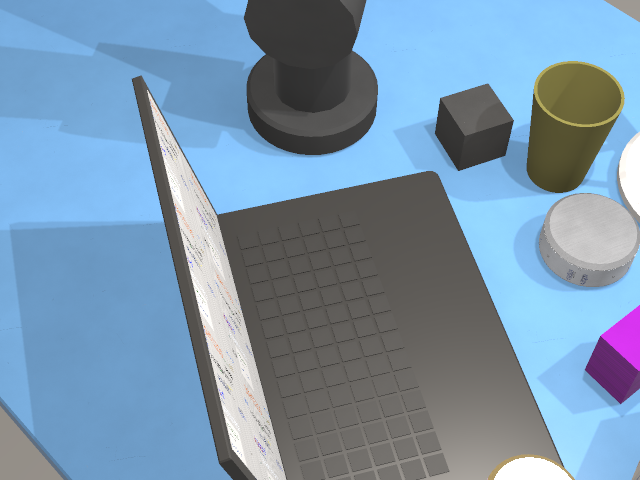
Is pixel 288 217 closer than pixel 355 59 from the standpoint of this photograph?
Yes

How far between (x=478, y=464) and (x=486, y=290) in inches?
6.42

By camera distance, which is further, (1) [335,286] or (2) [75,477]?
(1) [335,286]

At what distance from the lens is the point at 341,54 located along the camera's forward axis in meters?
0.90

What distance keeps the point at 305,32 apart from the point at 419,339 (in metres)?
0.28

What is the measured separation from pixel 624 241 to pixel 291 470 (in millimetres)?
355

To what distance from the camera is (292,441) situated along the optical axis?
818mm

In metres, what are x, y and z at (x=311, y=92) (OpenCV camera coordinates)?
(-0.008, -0.138, 0.967)

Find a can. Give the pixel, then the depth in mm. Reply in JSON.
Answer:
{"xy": [589, 239], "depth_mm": 906}

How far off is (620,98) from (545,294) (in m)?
0.18

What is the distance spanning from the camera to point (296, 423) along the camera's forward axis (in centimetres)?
82.6

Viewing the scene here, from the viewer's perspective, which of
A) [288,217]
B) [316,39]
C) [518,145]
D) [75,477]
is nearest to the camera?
[75,477]

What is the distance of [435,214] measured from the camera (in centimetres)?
94.9

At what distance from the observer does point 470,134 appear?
0.95 m

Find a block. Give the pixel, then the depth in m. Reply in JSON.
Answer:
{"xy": [473, 126], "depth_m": 0.960}

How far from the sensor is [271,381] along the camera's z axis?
849mm

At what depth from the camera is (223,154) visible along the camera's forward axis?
100.4 centimetres

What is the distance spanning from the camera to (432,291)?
2.956ft

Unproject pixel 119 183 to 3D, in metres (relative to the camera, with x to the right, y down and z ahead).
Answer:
(-0.191, -0.054, 0.982)
